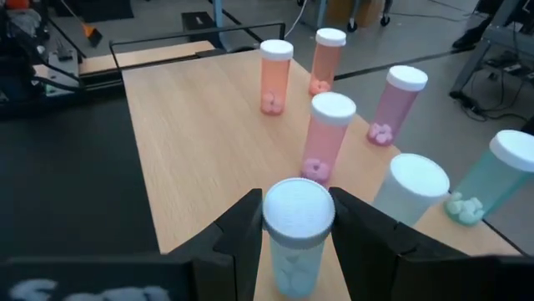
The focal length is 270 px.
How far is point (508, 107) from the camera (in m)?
2.151
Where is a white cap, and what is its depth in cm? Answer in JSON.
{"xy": [299, 211], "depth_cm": 9.8}
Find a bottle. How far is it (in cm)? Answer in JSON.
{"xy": [406, 79], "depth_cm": 18.8}
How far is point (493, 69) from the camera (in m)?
2.286
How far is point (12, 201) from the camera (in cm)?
33.5
